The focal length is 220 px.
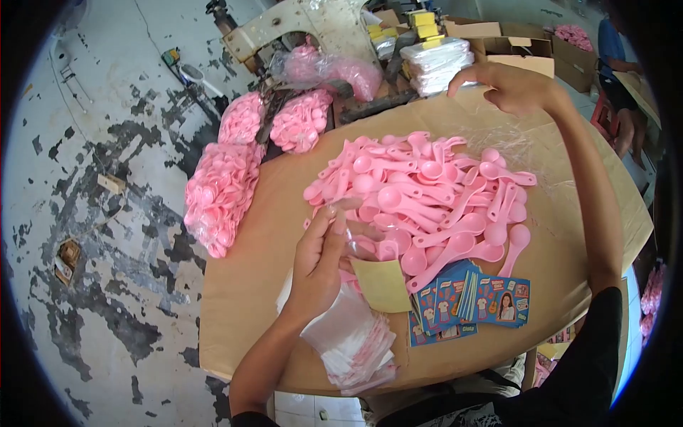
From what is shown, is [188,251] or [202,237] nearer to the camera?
[202,237]

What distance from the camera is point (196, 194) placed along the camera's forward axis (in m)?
0.421

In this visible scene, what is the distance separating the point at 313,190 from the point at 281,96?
1.874ft

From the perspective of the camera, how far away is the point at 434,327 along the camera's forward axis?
221 mm

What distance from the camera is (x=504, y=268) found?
0.221m

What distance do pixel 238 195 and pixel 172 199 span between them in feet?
2.443

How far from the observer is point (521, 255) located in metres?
0.219

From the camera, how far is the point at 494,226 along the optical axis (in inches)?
9.72

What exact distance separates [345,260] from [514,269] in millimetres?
233

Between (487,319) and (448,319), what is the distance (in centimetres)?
5.2

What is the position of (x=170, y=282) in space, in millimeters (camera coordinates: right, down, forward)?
(-773, 337, 750)

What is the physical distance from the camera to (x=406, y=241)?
296mm

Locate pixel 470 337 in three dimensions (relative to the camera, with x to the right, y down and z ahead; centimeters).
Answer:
(16.8, 16.1, 20.3)

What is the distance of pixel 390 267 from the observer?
22.0 centimetres

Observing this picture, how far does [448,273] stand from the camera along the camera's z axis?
252 mm

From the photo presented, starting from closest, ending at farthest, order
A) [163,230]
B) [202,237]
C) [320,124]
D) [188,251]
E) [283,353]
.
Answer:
[283,353]
[202,237]
[320,124]
[163,230]
[188,251]

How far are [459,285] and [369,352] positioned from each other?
0.458 feet

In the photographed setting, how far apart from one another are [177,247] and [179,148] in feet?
1.906

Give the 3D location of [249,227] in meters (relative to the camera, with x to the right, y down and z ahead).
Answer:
(-0.228, 0.045, 0.537)

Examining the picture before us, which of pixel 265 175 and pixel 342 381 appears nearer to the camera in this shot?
pixel 342 381

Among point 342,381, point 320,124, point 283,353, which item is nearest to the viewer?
point 342,381

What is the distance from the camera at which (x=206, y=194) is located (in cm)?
41.9

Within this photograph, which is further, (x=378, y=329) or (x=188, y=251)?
(x=188, y=251)
